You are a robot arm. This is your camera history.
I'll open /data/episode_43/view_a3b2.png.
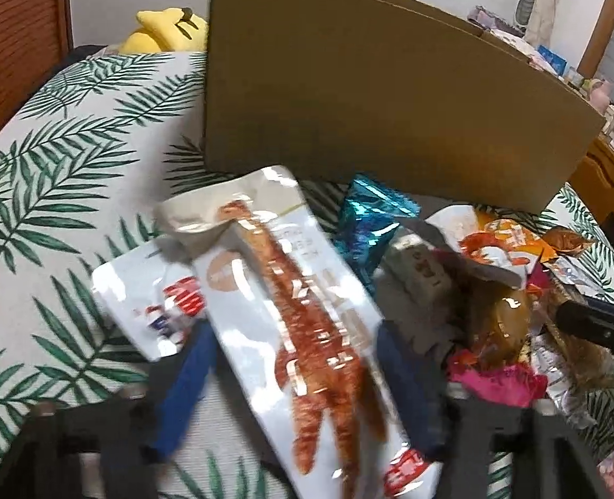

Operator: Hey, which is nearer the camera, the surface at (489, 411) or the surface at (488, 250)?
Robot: Closer: the surface at (489, 411)
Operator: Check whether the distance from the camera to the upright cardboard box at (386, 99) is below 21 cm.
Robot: Yes
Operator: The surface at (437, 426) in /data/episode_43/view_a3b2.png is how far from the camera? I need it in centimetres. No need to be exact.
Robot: Its depth is about 7 cm.
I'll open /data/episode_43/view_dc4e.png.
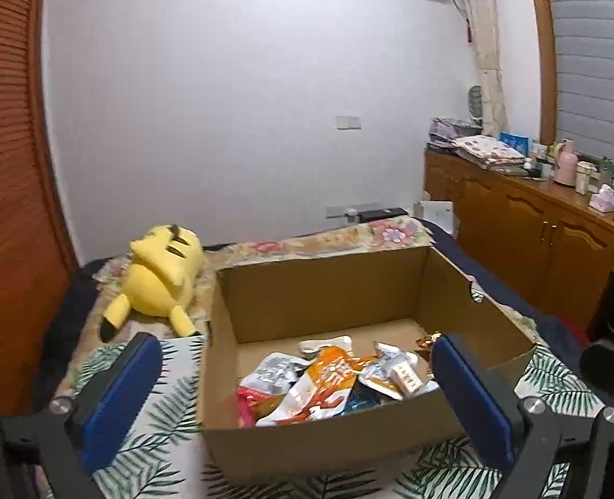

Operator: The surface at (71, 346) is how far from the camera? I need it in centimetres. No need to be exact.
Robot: It's 69 cm away.
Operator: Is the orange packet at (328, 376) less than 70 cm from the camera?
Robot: Yes
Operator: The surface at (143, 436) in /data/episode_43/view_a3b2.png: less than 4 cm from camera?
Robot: No
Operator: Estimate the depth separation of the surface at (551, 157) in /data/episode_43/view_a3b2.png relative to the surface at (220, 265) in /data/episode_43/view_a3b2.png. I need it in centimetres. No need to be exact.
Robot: My estimate is 7 cm.
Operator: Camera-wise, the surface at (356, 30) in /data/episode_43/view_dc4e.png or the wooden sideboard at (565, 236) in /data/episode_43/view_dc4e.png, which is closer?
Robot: That's the wooden sideboard at (565, 236) in /data/episode_43/view_dc4e.png.
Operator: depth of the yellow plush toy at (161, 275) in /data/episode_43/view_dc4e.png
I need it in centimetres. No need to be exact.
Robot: Looks like 87 cm.
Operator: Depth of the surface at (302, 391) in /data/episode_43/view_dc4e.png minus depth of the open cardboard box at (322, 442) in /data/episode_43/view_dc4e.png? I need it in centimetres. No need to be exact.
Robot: Just about 10 cm.
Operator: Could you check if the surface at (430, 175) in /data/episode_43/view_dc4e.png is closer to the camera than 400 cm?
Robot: Yes
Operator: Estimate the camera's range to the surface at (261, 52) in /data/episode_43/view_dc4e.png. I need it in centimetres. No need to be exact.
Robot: It's roughly 168 cm from the lens.
